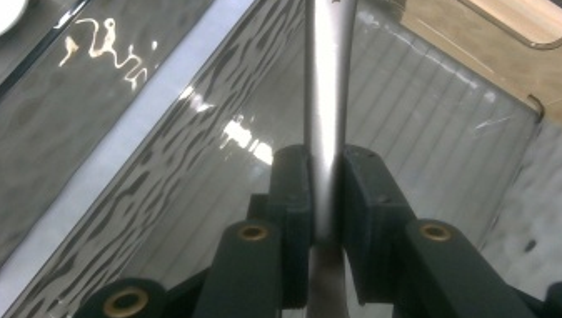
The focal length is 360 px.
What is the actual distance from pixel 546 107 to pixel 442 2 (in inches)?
3.44

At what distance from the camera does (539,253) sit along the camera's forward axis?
15.1 cm

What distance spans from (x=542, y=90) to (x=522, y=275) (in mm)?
108

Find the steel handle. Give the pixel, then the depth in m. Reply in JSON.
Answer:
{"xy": [331, 59], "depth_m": 0.086}

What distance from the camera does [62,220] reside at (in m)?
0.178

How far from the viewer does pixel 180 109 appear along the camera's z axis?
11.6 cm

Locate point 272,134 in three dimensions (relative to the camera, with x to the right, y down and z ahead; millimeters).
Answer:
(-4, -13, 192)

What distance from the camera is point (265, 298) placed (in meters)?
0.051

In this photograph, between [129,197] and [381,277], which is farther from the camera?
[129,197]

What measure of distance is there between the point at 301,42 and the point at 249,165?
75 mm

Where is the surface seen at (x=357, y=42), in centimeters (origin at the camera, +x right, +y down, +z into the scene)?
(4.4, -6.7, 20.6)

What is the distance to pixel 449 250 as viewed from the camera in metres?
0.062

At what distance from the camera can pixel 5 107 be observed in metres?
0.115

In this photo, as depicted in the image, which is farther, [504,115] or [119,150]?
[504,115]

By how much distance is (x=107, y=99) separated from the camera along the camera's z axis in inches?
6.45

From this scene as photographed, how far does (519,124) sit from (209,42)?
0.606ft

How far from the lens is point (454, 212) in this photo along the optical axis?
195 mm

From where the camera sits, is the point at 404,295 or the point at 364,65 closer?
the point at 404,295
